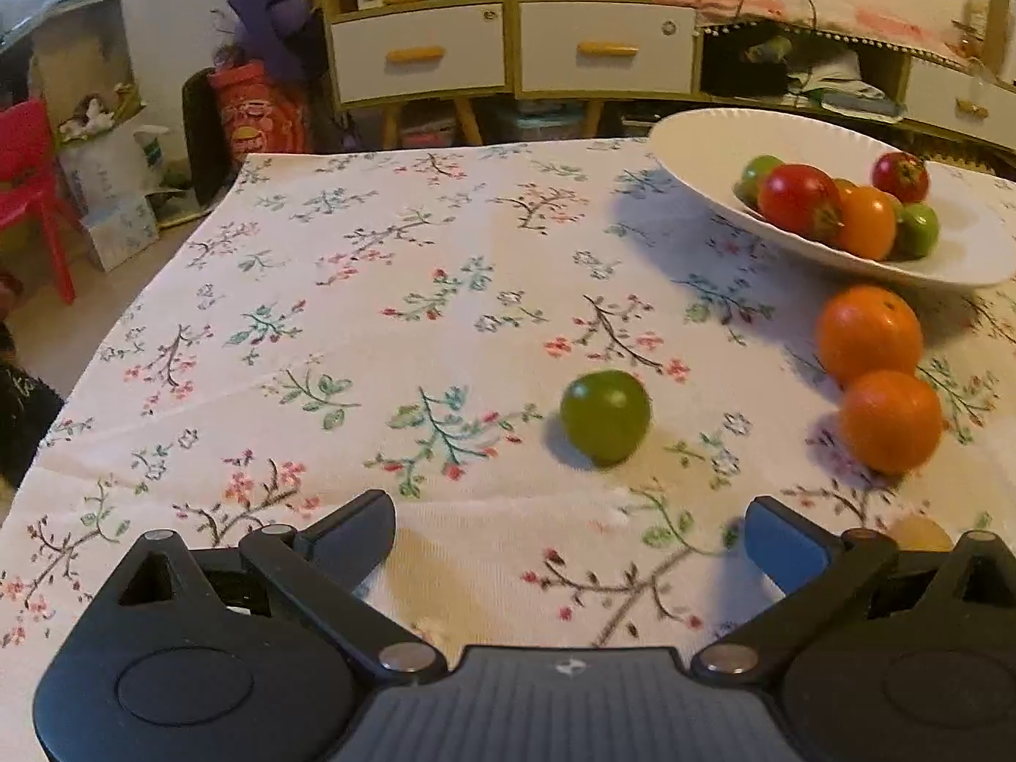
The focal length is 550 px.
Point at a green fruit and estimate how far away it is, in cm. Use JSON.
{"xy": [606, 418], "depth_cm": 15.7}
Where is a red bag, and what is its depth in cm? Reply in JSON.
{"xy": [253, 111], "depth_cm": 100.2}
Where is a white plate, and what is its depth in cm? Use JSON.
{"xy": [968, 242], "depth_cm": 23.5}
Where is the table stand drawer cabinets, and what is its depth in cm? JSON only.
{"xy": [418, 56], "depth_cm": 94.6}
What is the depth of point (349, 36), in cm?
90.2
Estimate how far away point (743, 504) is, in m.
0.156
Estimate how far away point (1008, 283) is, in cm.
25.6
